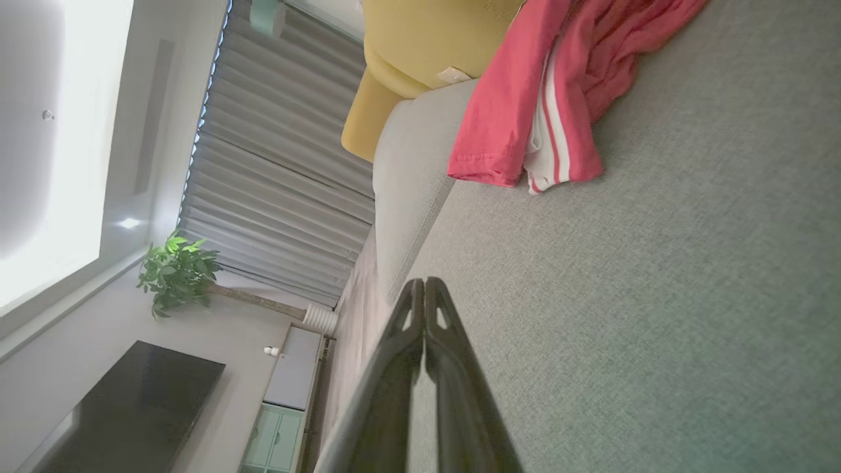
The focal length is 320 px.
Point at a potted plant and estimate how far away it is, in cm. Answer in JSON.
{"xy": [175, 269], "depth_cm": 299.4}
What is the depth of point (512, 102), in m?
0.213
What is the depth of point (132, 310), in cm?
290.0
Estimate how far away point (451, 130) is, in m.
0.648
